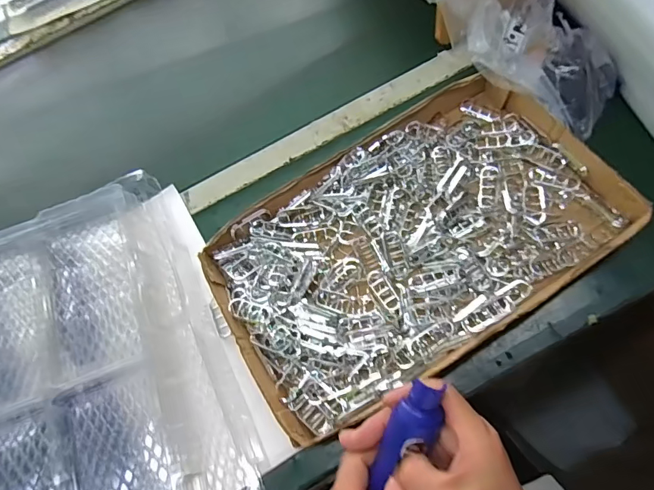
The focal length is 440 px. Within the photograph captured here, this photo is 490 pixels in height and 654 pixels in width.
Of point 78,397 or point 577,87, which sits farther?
point 577,87

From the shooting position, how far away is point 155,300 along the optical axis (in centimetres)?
49.5

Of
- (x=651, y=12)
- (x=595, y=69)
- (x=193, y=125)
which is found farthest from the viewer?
(x=193, y=125)

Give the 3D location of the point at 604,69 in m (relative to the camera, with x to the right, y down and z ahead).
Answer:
(0.322, -0.203, 0.506)

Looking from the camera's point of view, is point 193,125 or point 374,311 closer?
point 374,311

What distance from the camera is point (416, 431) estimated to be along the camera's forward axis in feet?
1.038

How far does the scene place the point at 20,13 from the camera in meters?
0.765

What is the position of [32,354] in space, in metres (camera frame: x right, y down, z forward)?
(-0.318, 0.119, 0.485)

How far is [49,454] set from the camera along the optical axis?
0.434 metres

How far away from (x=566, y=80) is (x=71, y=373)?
64.4 centimetres

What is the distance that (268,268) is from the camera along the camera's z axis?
1.652ft

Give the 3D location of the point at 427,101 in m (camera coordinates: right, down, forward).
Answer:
(0.125, -0.177, 0.547)

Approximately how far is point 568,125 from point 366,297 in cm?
30.8

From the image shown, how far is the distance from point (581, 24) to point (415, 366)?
1.563 feet

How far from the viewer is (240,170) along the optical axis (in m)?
0.594

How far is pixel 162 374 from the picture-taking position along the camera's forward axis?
455 millimetres

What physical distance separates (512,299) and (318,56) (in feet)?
2.287

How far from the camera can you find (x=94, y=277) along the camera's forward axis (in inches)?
20.06

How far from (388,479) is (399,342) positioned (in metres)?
0.145

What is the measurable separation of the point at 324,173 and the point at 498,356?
0.932 ft

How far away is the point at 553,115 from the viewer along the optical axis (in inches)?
19.69

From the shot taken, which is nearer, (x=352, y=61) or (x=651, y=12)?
(x=651, y=12)

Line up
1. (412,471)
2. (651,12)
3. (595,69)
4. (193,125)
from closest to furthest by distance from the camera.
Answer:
(412,471) → (651,12) → (595,69) → (193,125)
